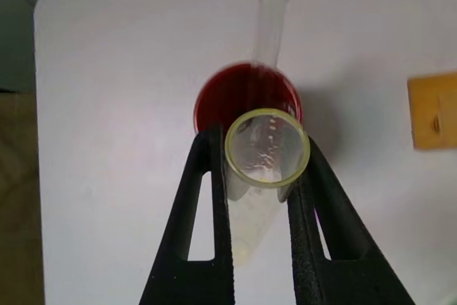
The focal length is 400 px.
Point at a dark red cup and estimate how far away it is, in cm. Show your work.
Pixel: (247, 86)
Opposite edges: (196, 101), (295, 89)
Apparent span = √((295 - 196)² + (101 - 89)²) = 100 px
Real span ≈ 7.6 cm
Distance from the camera = focal length × real span / apparent span = 400 × 7.6 / 100 = 30.4 cm
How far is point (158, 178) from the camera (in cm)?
41.3
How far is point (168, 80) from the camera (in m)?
0.417
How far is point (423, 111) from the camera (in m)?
0.338
